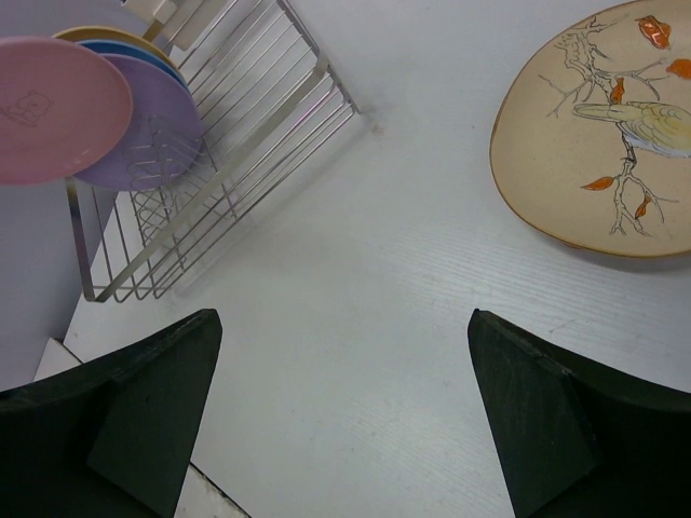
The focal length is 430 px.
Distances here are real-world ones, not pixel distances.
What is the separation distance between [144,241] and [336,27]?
0.410m

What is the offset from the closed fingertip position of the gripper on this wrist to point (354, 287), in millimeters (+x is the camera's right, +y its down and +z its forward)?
(13, 10, 289)

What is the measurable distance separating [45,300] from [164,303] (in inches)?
11.42

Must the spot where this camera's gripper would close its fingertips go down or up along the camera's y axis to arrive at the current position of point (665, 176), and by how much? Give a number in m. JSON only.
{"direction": "up", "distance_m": 0.077}

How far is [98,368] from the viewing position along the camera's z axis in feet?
0.295

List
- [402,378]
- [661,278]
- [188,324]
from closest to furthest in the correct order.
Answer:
1. [188,324]
2. [661,278]
3. [402,378]

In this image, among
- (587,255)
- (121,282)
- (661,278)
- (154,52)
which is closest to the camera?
(661,278)

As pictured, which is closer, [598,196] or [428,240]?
[598,196]

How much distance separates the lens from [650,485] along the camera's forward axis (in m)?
0.061

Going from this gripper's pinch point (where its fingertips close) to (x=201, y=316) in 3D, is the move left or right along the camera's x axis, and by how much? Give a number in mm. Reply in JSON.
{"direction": "left", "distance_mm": 44}

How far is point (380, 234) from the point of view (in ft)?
1.428

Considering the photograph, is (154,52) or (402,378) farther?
(154,52)

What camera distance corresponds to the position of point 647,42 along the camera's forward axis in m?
0.320

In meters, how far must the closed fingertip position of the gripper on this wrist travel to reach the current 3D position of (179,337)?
0.056

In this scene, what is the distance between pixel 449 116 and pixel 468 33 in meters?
0.091

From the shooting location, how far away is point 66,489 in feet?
0.228

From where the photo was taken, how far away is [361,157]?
47.0 cm

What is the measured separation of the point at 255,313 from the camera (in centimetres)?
50.2

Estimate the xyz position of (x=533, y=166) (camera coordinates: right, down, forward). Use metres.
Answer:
(0.155, -0.073, 0.342)

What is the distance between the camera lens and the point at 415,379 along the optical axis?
38.3 cm

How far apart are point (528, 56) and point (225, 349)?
0.451m

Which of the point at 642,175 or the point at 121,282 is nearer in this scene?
the point at 642,175

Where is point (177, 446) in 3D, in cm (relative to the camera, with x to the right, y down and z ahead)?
(-4.3, 5.0, 11.2)

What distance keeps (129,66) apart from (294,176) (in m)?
0.229

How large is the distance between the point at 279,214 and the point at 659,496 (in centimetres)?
48.0

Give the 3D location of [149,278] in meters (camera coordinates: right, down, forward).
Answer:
(-0.284, 0.032, 0.626)

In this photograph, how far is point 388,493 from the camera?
373 mm
